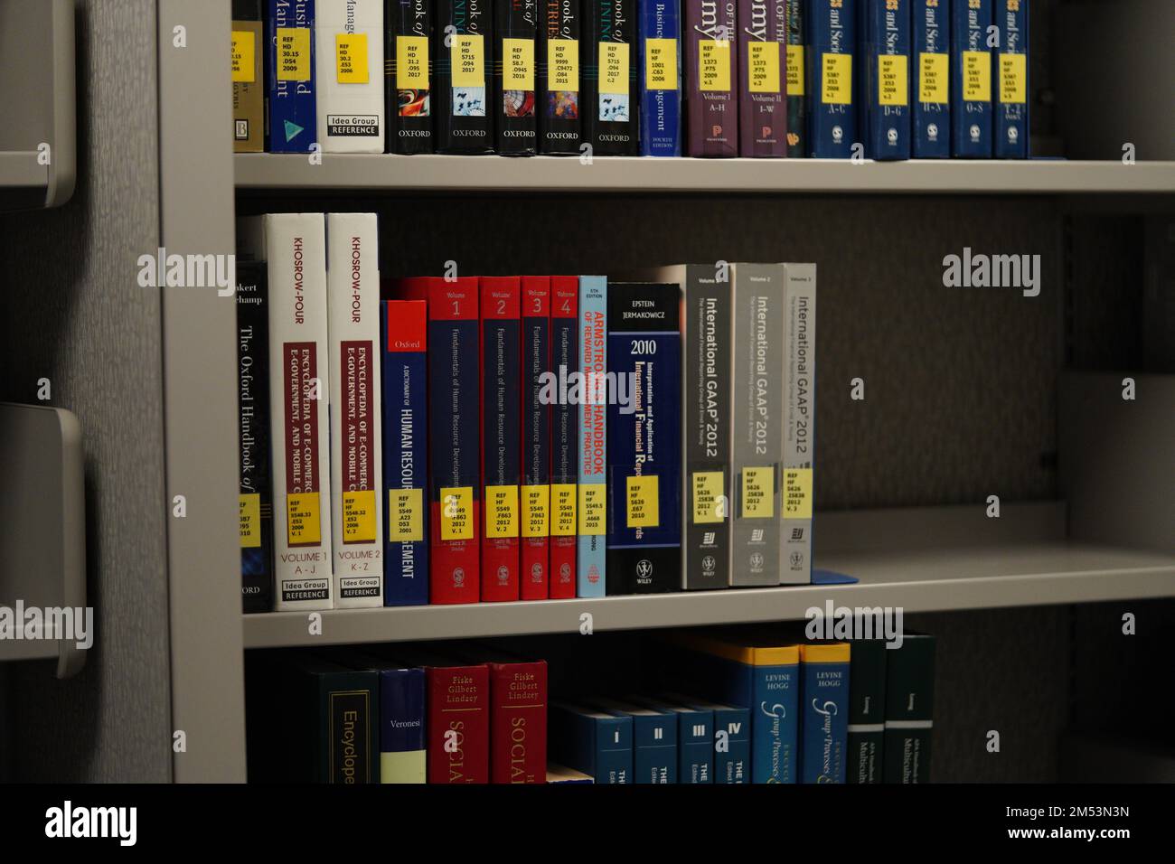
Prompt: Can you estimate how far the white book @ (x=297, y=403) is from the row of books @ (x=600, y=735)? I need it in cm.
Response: 34.1

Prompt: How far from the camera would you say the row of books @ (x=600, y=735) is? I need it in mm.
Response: 1591

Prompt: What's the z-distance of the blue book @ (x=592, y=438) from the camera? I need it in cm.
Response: 156.9

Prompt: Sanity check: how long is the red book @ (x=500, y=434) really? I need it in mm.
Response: 235

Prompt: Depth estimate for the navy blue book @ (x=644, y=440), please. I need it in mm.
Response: 1583

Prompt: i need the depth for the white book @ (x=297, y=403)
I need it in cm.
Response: 149.3

